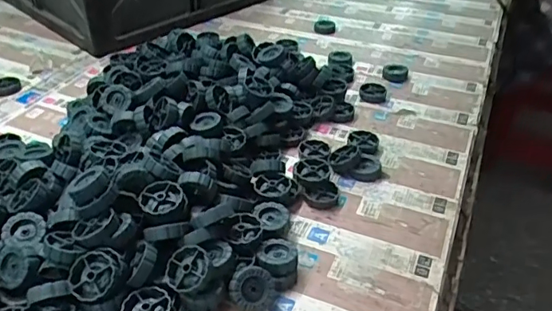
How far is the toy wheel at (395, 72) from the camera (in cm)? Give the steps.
Edge pixels: (382, 73), (408, 73)
Actual size ≈ 3.7 cm
Size in pixels = 408 - 382 = 26 px
Focal length ≈ 510 px
Depth = focal length * actual size / size in pixels = 510 * 3.7 / 26 = 72.6 cm
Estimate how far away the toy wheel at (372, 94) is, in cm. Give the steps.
Edge pixels: (358, 93), (387, 93)
Actual size ≈ 3.8 cm
Size in pixels = 387 - 358 = 29 px
Depth = focal length * actual size / size in pixels = 510 * 3.8 / 29 = 66.8 cm
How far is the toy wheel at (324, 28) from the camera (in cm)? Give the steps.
Edge pixels: (313, 27), (335, 27)
Actual size ≈ 3.7 cm
Size in pixels = 335 - 313 = 22 px
Depth = focal length * actual size / size in pixels = 510 * 3.7 / 22 = 85.8 cm
